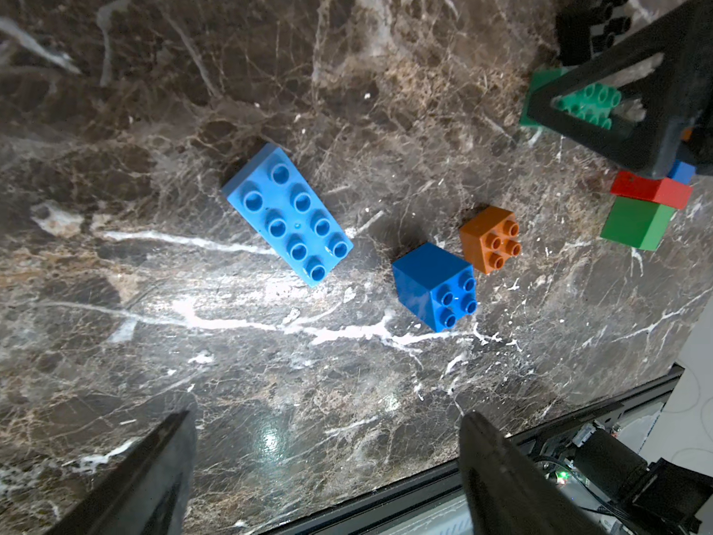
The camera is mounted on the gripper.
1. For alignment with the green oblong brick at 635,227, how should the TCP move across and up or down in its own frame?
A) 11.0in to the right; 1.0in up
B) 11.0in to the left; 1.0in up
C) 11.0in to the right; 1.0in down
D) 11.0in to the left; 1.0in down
C
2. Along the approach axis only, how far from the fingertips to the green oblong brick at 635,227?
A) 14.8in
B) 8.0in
B
